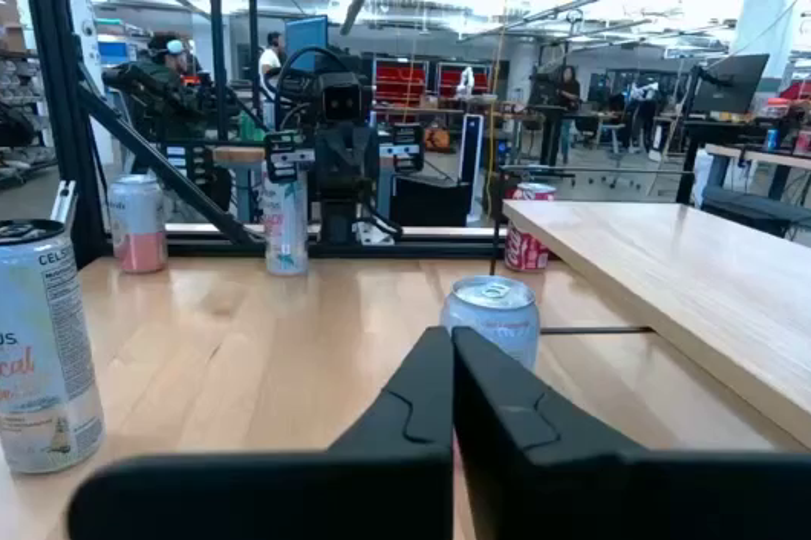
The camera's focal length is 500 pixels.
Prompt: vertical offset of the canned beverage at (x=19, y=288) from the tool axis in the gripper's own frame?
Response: It's 4.6 cm down in the gripper's frame.

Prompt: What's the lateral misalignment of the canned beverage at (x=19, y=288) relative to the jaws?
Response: That's 22.1 cm to the left.

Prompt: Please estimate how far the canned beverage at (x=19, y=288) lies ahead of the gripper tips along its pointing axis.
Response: The canned beverage at (x=19, y=288) is 15.7 cm ahead.

